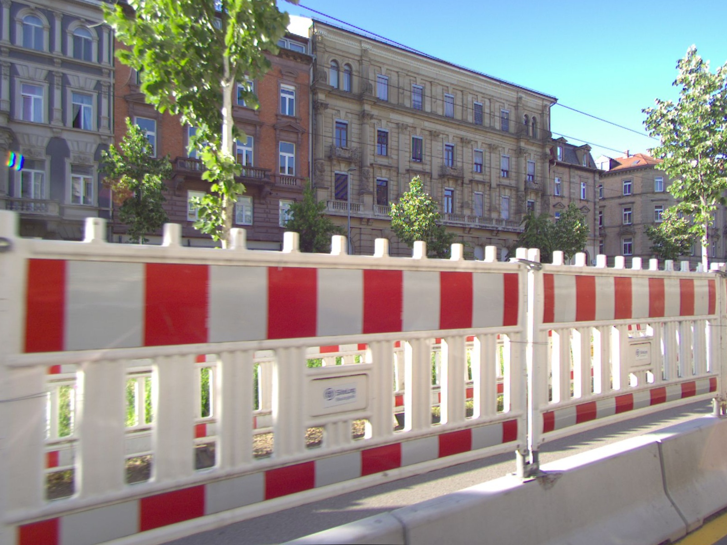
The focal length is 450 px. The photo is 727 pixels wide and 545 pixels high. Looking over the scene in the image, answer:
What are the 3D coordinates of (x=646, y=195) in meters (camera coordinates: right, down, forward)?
(35.38, -9.24, 56.66)

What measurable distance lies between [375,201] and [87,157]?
21.4 metres

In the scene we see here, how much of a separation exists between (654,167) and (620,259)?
182 ft

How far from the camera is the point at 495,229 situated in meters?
40.0

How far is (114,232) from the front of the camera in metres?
25.0

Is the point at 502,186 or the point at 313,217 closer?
the point at 313,217

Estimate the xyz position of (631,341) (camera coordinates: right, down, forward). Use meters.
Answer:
(4.03, 1.00, 6.79)

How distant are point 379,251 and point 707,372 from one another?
103 ft

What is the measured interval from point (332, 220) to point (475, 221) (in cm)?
1630

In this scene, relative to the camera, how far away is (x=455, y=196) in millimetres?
38182

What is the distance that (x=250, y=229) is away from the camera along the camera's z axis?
29048mm

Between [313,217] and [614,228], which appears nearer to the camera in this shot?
[313,217]

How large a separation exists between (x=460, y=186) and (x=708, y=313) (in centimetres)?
3646

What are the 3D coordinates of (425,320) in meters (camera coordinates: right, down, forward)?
(0.26, 0.19, 1.88)

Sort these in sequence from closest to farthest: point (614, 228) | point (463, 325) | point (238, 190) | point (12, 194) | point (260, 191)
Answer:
point (463, 325), point (238, 190), point (12, 194), point (260, 191), point (614, 228)

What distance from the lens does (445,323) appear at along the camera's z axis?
195cm

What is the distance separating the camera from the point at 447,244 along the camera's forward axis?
31.9m

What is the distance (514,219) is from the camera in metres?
41.0

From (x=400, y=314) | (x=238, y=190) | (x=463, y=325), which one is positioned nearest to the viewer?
(x=400, y=314)

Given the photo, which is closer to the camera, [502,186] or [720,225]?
[502,186]

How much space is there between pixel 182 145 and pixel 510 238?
3998 centimetres

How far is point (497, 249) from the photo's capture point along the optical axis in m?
40.7

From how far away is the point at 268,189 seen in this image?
96.8 feet
